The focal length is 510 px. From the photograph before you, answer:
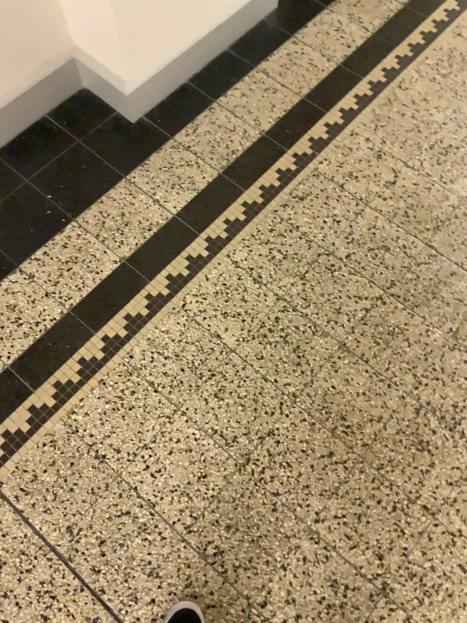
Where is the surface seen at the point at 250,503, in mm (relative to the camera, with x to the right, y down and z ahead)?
(41, 454, 1177)

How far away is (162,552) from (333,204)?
40.7 inches

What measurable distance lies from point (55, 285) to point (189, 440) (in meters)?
0.56

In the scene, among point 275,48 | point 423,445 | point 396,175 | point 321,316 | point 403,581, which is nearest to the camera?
point 403,581

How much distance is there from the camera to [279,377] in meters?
1.30

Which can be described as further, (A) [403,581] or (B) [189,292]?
(B) [189,292]

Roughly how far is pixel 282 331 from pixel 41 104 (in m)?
1.03

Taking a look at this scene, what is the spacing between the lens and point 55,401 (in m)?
1.27

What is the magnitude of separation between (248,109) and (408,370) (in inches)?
38.0

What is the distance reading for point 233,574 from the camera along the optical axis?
1.12m

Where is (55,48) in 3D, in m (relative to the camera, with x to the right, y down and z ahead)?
(-0.53, -0.76, 1.53)

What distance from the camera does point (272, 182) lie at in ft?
5.09

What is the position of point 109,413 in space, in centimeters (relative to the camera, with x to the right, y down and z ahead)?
(-30, 27, 126)

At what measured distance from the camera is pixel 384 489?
1.19 meters

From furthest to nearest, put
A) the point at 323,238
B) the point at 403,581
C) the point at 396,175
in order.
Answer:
the point at 396,175 → the point at 323,238 → the point at 403,581

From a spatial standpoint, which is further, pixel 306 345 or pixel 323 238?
pixel 323 238

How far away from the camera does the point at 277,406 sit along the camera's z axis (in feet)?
4.17

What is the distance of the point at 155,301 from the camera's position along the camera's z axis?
54.4 inches

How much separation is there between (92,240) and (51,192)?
22cm

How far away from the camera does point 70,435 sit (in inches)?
48.6

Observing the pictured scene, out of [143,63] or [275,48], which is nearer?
[143,63]

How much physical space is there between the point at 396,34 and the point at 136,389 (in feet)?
5.05

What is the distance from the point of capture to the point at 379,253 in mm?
1455
